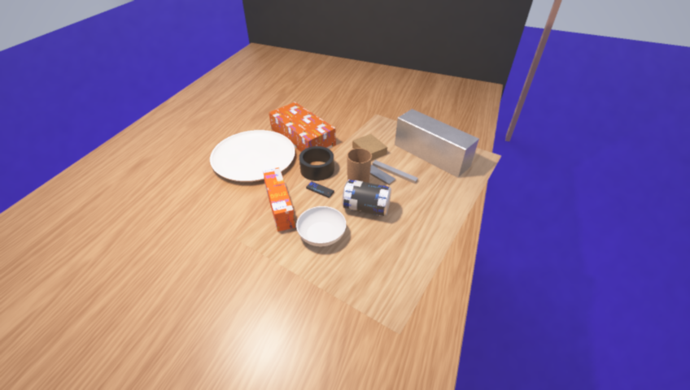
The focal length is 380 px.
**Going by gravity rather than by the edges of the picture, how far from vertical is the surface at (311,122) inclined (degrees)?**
roughly 90°

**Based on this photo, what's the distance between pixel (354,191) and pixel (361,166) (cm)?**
roughly 7.7 centimetres

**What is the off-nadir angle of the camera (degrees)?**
roughly 47°

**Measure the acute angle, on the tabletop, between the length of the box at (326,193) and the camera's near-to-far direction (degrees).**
roughly 60°

